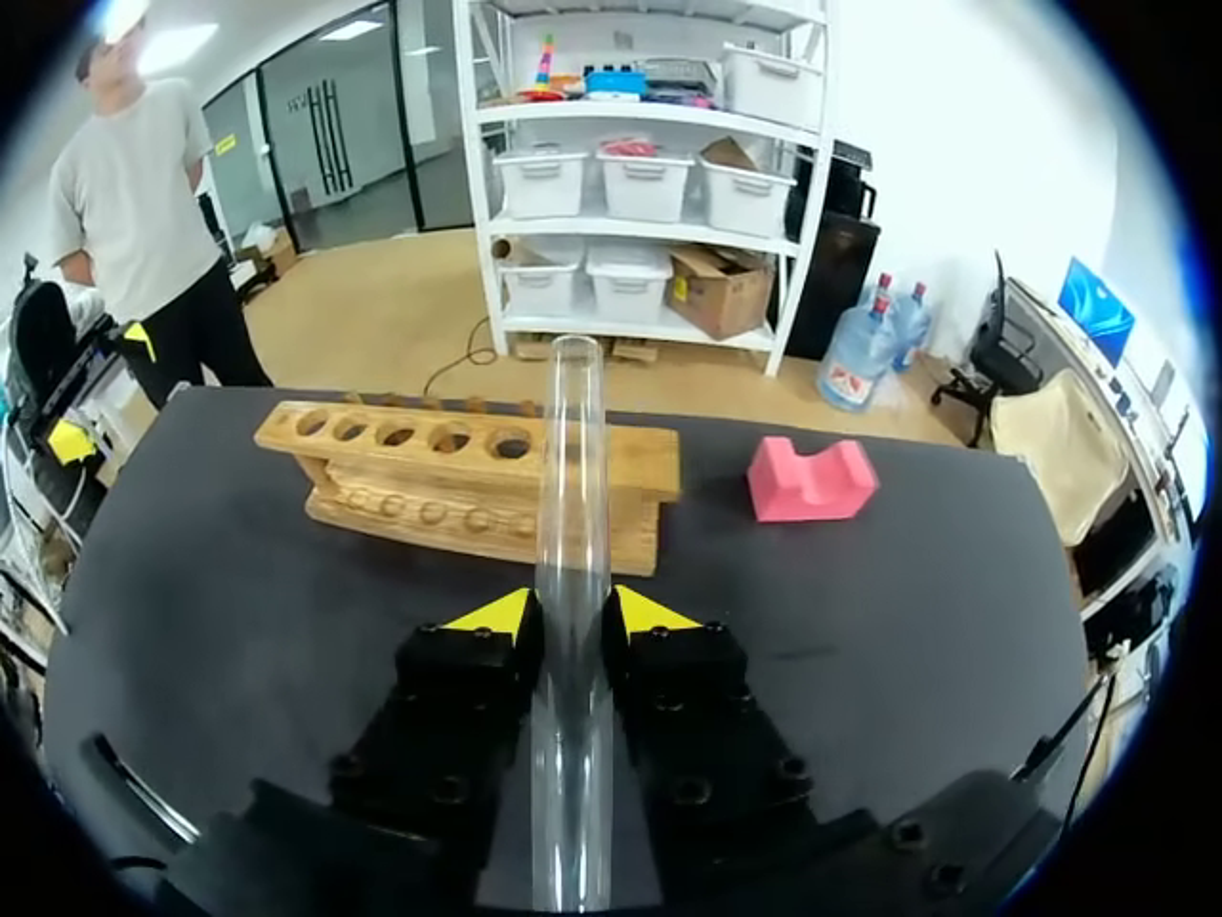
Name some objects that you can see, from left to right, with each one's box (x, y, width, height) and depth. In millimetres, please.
cardboard box: [235, 227, 63, 50], 2573 mm
wooden test tube rack: [254, 401, 426, 174], 234 mm
white metal shelf: [475, 101, 344, 46], 856 mm
white metal shelf: [489, 195, 311, 63], 1174 mm
white plastic bin: [495, 145, 93, 75], 1080 mm
white plastic bin: [500, 237, 84, 80], 1398 mm
white metal shelf: [502, 281, 273, 72], 1455 mm
white plastic bin: [586, 241, 86, 84], 1326 mm
white plastic bin: [596, 151, 97, 73], 1057 mm
cardboard box: [666, 245, 109, 95], 1263 mm
white plastic bin: [701, 157, 95, 82], 1037 mm
pink foam block: [747, 437, 131, 85], 232 mm
large blue water bottle: [817, 273, 80, 140], 1196 mm
large blue water bottle: [892, 283, 40, 90], 1360 mm

